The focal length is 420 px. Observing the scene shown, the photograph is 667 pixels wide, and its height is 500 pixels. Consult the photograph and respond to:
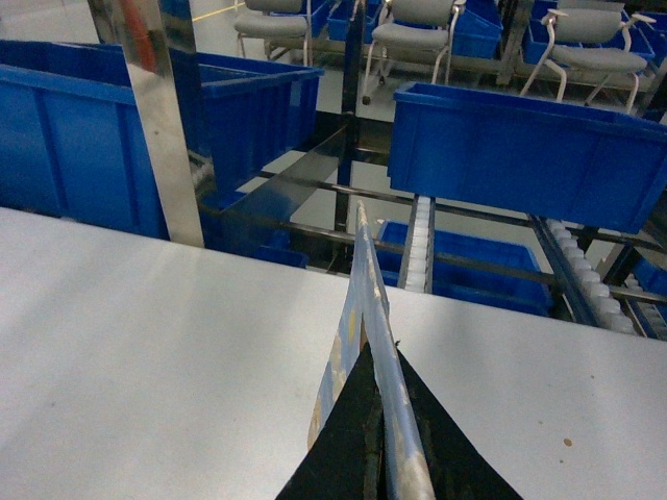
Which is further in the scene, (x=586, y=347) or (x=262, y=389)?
(x=586, y=347)

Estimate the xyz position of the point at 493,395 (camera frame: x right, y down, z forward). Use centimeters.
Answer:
(11.0, 9.7, 30.3)

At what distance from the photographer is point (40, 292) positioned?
13.97 inches

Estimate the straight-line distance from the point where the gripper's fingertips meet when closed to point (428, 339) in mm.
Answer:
250

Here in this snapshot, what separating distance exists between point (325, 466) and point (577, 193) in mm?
780

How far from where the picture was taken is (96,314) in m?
0.34

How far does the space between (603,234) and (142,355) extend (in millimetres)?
824

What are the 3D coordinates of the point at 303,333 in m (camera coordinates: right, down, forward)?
(-0.030, 0.058, 0.335)

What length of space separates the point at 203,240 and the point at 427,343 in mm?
231

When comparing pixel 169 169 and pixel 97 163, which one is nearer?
pixel 169 169

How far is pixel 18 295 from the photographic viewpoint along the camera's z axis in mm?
351

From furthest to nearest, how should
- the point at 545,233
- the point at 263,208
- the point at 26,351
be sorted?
the point at 545,233 > the point at 263,208 > the point at 26,351

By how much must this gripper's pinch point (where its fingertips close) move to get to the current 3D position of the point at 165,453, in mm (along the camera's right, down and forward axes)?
(-117, 96, 155)

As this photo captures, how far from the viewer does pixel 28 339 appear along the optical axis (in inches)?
12.47

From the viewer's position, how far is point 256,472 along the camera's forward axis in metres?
0.25

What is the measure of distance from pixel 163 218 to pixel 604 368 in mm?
466

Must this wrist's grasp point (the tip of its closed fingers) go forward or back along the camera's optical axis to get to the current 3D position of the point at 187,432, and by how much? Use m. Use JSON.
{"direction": "forward", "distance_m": 0.166}

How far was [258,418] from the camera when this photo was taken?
27.8 cm

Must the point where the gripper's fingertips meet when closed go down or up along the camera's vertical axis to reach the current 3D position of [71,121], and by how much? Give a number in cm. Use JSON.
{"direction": "up", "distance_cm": 17.4}

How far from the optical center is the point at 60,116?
1.473 feet

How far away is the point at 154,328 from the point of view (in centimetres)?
33.0

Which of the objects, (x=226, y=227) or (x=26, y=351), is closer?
(x=26, y=351)

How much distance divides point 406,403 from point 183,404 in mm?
250

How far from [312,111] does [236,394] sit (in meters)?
0.86

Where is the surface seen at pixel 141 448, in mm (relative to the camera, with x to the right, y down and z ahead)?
(-124, 116, 258)

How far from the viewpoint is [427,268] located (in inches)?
21.22

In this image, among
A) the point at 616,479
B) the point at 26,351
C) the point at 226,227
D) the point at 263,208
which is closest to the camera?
the point at 616,479
